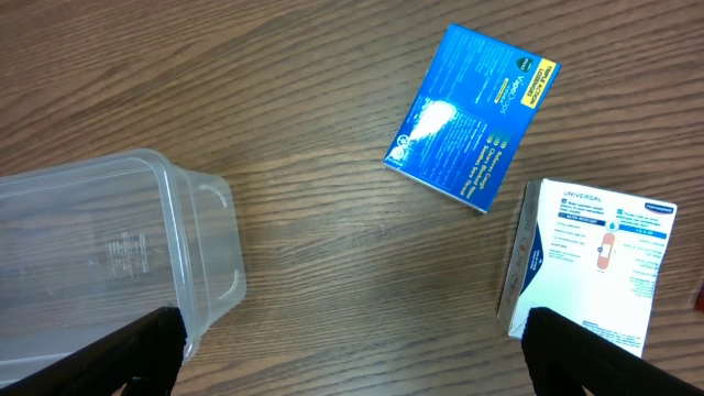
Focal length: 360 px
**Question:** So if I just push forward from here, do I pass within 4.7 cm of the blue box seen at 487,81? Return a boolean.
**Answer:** false

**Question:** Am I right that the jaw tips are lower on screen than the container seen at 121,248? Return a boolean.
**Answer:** True.

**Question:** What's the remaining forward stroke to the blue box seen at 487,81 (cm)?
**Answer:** Roughly 18.6 cm.

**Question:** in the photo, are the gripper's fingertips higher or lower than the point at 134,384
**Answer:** Higher.

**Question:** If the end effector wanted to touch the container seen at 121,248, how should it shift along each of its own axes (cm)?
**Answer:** 21.0 cm to the left, 10.7 cm down, 20.3 cm forward.

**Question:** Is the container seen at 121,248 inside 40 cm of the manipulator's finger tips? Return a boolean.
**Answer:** true

